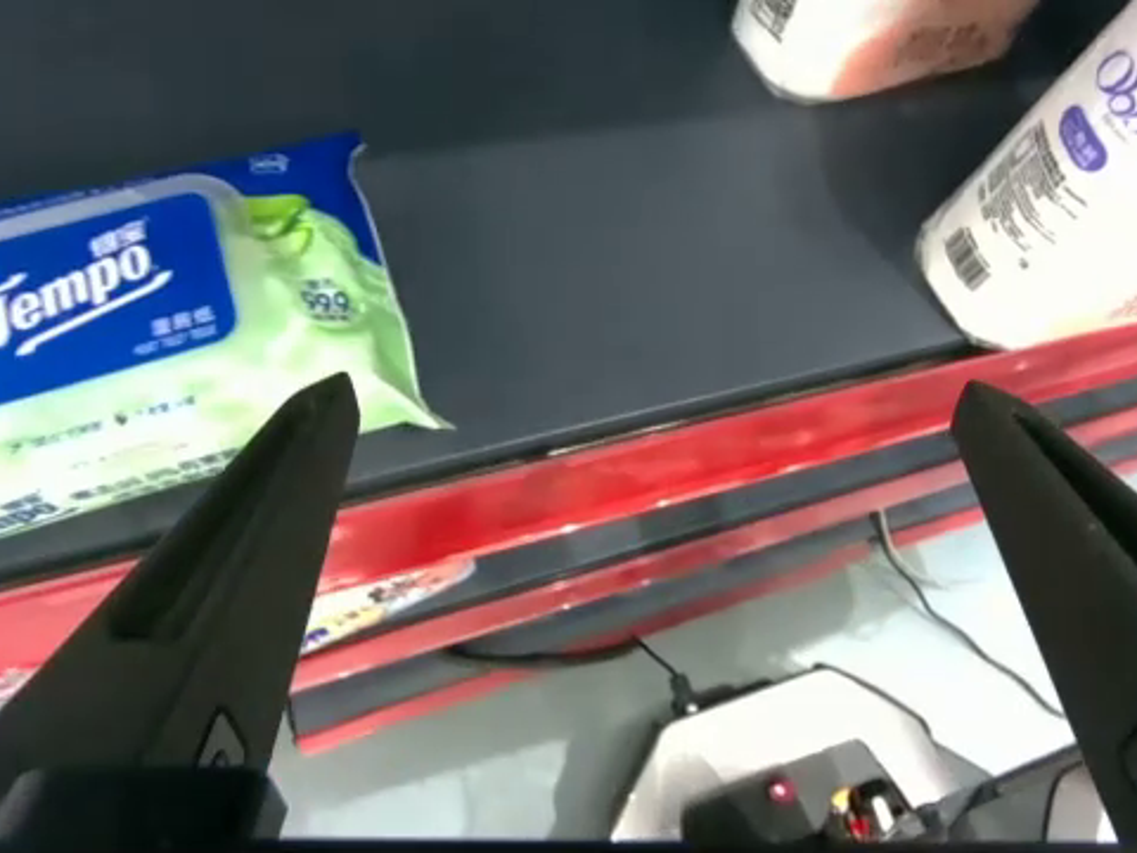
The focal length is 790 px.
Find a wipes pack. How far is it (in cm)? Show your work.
Pixel: (91, 328)
Endpoints: (62, 195), (142, 493)
Apparent size = √((142 - 62)² + (493 - 195)²) = 309 px
Real size ≈ 10.3 cm
Distance = focal length · real size / apparent size = 790 · 10.3 / 309 = 26.3 cm
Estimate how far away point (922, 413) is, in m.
0.369
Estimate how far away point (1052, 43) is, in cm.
42.9
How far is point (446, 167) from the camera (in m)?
0.344
